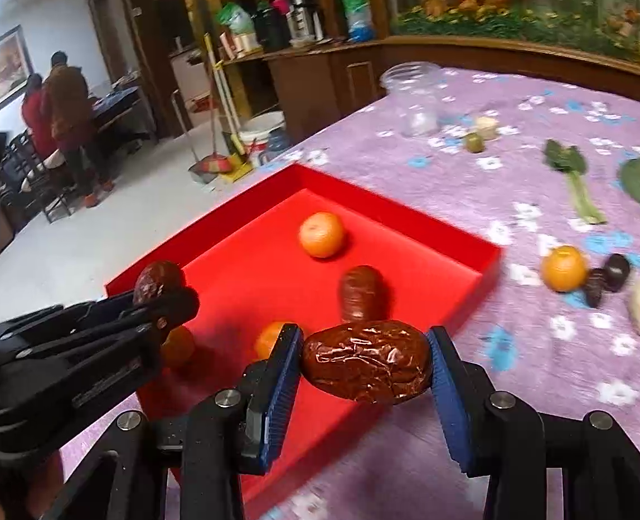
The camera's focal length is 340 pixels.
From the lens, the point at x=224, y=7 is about 60 inches away.
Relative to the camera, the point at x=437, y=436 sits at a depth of 6 inches.
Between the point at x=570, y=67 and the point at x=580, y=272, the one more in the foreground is the point at x=580, y=272.
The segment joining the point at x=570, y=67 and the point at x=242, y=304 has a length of 49 inches.
